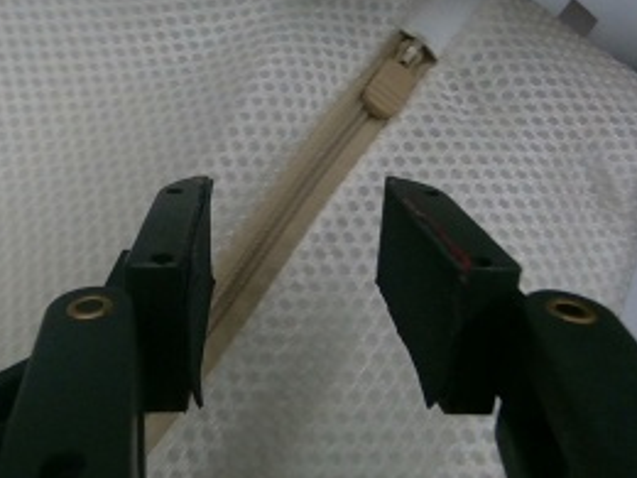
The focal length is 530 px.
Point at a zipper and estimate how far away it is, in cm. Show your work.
Pixel: (265, 243)
Edges: (305, 142), (347, 172)
Apparent span = √((347 - 305)² + (172 - 142)²) = 52 px
Actual span ≈ 1.5 cm
Distance from the camera = focal length × actual span / apparent span = 530 × 1.5 / 52 = 15.3 cm
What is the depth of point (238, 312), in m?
0.142
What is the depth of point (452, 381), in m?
0.073
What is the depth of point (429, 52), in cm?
16.8
